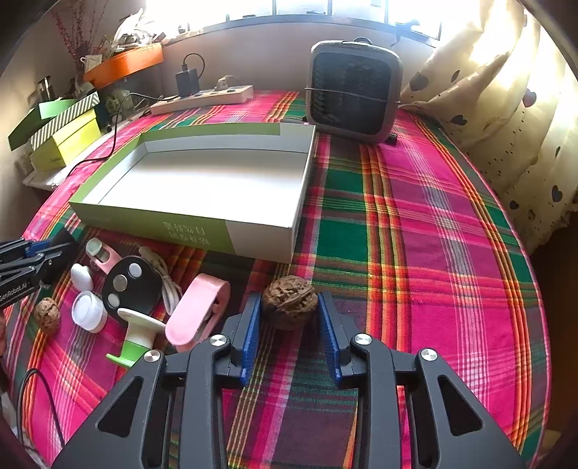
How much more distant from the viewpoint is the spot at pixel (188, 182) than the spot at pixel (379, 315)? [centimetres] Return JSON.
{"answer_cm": 8.3}
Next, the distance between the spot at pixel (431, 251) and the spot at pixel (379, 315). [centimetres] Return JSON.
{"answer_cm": 7.5}
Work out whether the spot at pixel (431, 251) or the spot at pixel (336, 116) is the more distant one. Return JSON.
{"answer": "spot at pixel (336, 116)"}
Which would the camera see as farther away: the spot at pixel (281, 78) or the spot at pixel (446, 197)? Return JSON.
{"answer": "spot at pixel (281, 78)"}
